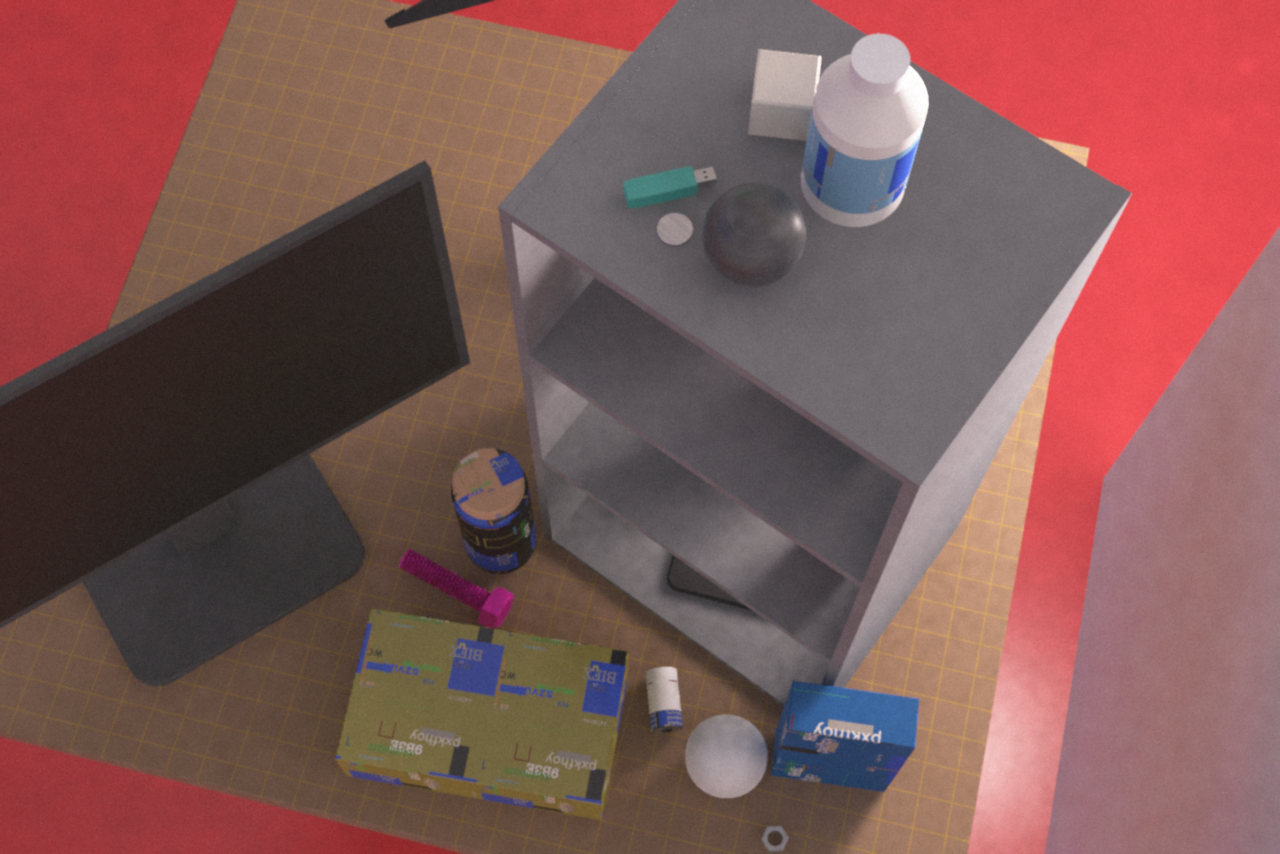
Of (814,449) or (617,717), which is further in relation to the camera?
(617,717)

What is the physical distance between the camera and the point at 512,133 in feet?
5.565

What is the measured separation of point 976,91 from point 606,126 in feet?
5.681

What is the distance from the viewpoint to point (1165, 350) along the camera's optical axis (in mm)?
2484

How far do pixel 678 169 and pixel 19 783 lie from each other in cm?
160.1

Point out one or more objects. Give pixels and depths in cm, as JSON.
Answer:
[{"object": "nut", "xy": [780, 833], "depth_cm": 143.9}, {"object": "bottle", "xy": [863, 133], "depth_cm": 91.8}]

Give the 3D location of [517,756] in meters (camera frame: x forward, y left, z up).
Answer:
(1.401, 0.097, -0.260)

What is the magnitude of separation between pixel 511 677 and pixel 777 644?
0.760ft

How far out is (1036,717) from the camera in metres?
2.286

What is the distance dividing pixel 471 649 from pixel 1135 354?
136.5 centimetres

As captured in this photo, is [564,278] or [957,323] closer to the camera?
[957,323]

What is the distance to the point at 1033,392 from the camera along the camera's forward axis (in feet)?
5.238

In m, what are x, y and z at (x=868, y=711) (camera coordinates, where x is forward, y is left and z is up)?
(1.311, -0.169, -0.210)

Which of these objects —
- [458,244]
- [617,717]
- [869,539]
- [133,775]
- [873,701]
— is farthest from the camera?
[133,775]

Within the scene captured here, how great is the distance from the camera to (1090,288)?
252.0 cm

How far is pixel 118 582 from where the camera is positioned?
1515 millimetres

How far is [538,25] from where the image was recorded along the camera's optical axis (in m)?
2.684

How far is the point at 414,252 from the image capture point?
50.76 inches
